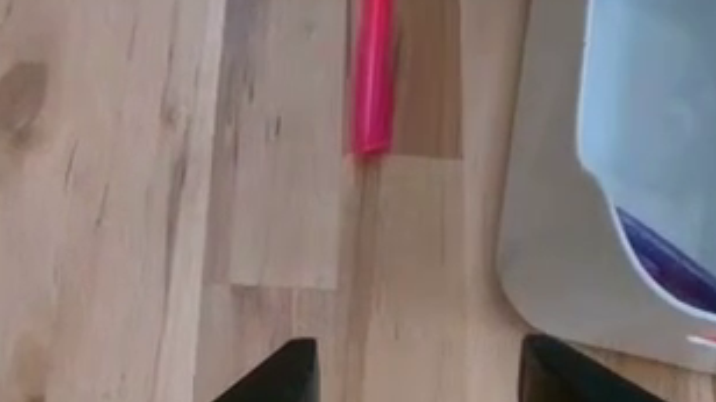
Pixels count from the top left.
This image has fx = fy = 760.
how far away is the surface at (510, 221) from the camera in this shot
(A) 19.7 in
(B) 9.7 in
(C) 39.9 in
(D) 80.9 in
(B)
Determine whether the red-orange marker at (375, 52) or the surface at (554, 221) is closer to the camera.
(A) the red-orange marker at (375, 52)
(B) the surface at (554, 221)
(B)
Depth of the surface at (580, 321) from the viewer?
(A) 22.9 in
(B) 5.6 in
(C) 9.0 in
(D) 14.3 in
(C)
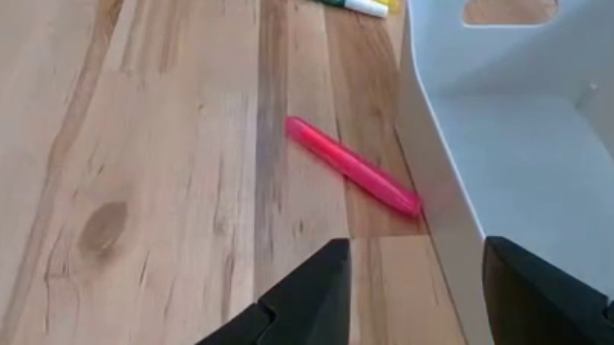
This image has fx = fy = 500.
how far away is the white bin at (596, 158) from the camera in this shot
(A) 49.6 in
(B) 10.6 in
(C) 22.9 in
(B)
Determine whether the surface at (39, 339) or the loose pink marker at (352, 164) is closer to the camera.
(A) the loose pink marker at (352, 164)
(B) the surface at (39, 339)
(B)
Depth of the surface at (386, 302) from the viewer?
(A) 8.4 in
(B) 20.1 in
(C) 13.0 in
(A)
